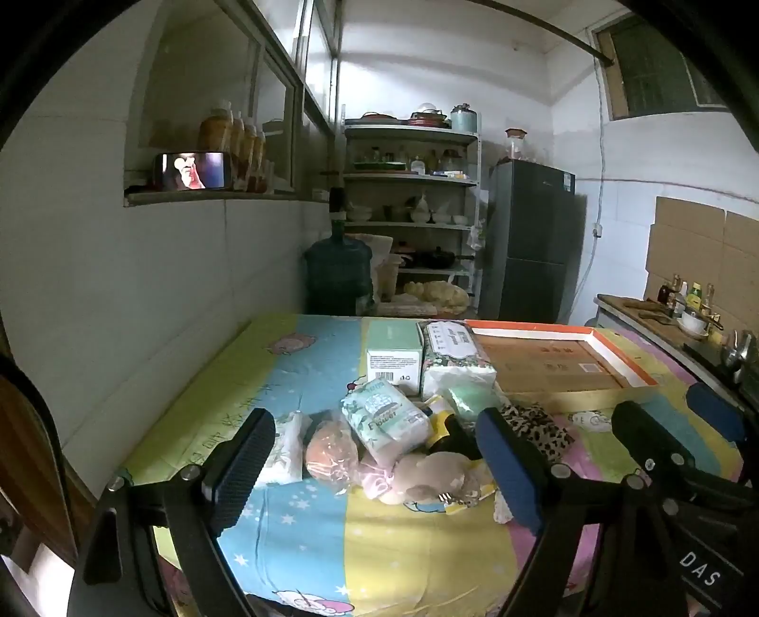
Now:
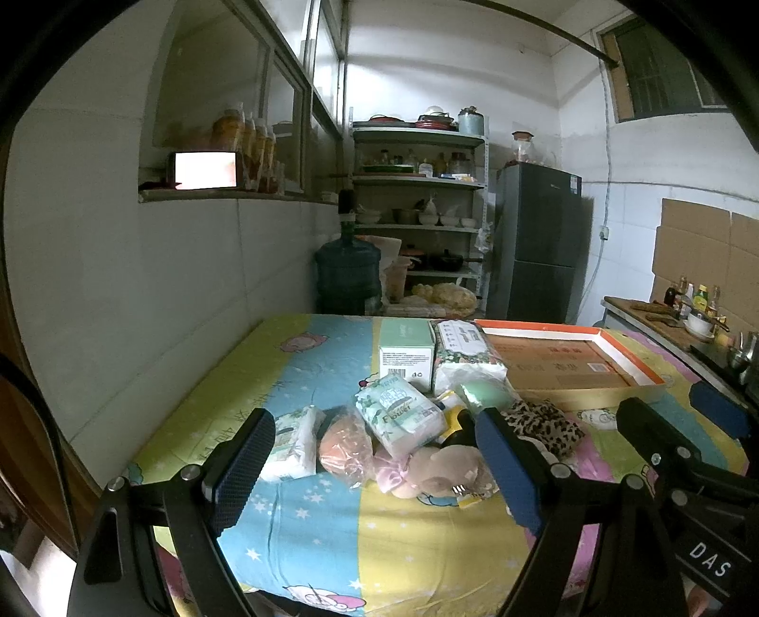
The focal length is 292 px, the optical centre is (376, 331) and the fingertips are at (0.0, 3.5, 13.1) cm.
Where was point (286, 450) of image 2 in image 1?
[272, 456]
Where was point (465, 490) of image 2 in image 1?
[450, 498]
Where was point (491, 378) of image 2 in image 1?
[480, 382]
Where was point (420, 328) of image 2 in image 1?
[408, 329]
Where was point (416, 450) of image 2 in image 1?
[402, 457]
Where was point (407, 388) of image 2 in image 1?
[393, 394]
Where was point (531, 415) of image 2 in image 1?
[520, 421]
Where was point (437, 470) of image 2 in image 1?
[422, 477]
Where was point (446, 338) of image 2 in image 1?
[435, 340]
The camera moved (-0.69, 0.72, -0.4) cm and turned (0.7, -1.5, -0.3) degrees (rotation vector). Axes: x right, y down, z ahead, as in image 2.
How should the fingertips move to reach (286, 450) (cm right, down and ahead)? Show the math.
Same point in image 1: (272, 456)
Lens distortion: too large to triangulate
Depth ≈ 22.6 cm
Right of the camera ≈ -7.7 cm
Down from the camera ≈ 10.1 cm
From the fingertips = (right, down, depth) − fingertips = (-7.7, 10.1, 22.6) − (0.0, 3.5, 13.1) = (-7.7, 6.6, 9.5) cm
Between the fingers? no
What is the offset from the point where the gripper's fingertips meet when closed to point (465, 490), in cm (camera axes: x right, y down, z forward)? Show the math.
Same point in image 1: (450, 498)
Lens distortion: too large to triangulate
Depth ≈ 18.2 cm
Right of the camera ≈ 6.4 cm
Down from the camera ≈ 11.5 cm
From the fingertips = (right, down, depth) − fingertips = (6.4, 11.5, 18.2) − (0.0, 3.5, 13.1) = (6.4, 8.0, 5.1) cm
Between the fingers? no
